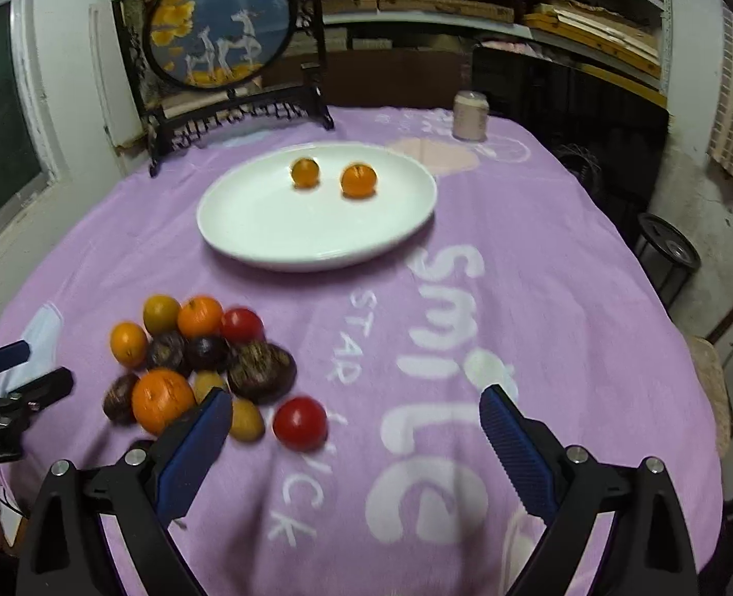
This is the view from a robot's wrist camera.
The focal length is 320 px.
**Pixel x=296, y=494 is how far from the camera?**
Roughly 0.147 m from the viewpoint.

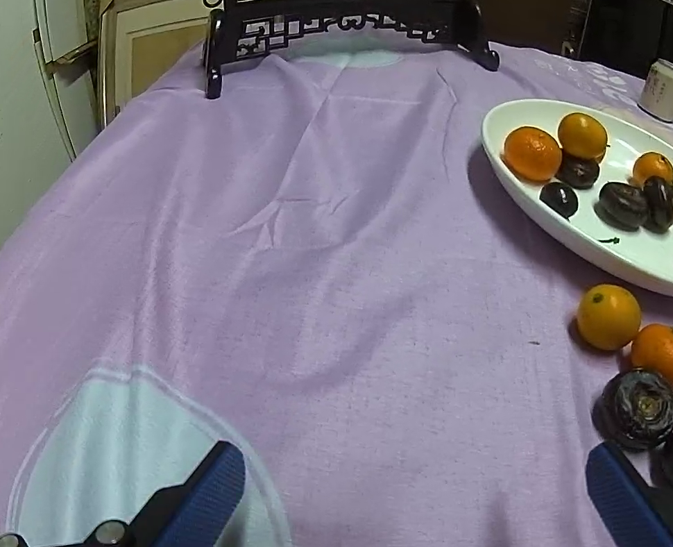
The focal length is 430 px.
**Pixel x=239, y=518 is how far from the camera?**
Roughly 0.142 m from the viewpoint.

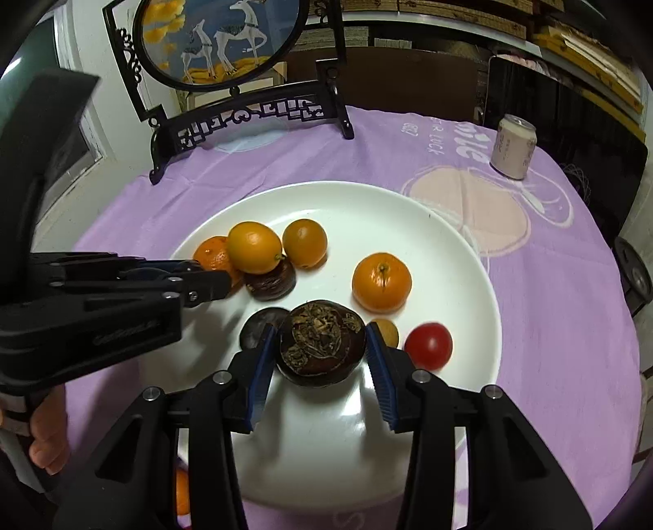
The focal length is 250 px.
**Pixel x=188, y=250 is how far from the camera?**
Roughly 0.197 m from the viewpoint.

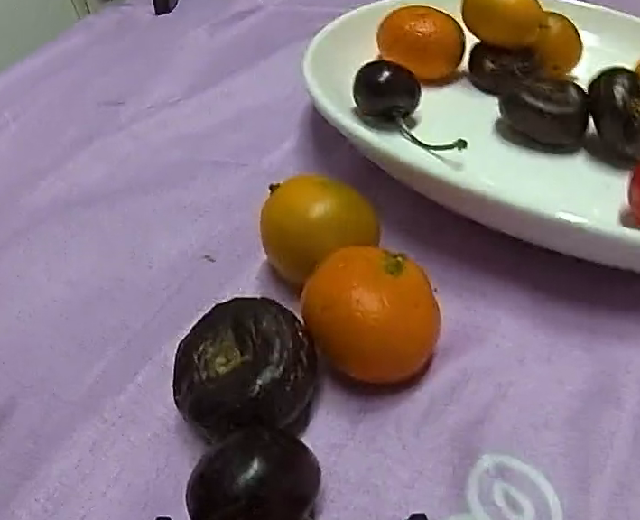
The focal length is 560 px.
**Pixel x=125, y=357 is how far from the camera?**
Roughly 0.166 m from the viewpoint.

